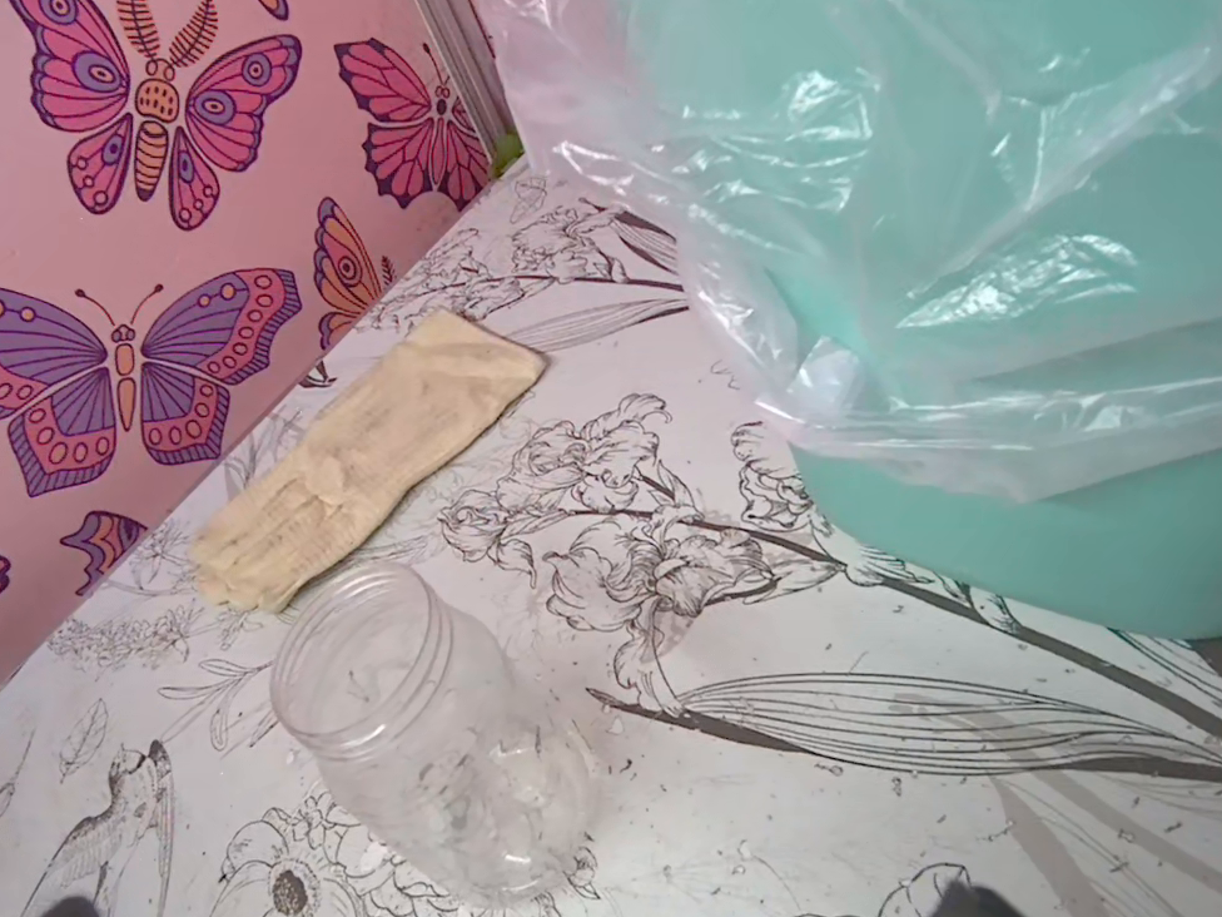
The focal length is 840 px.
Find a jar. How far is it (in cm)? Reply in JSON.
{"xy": [443, 747], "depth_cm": 26.9}
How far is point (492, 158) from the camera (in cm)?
84.0
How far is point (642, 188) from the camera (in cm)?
19.4
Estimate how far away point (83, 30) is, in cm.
59.5
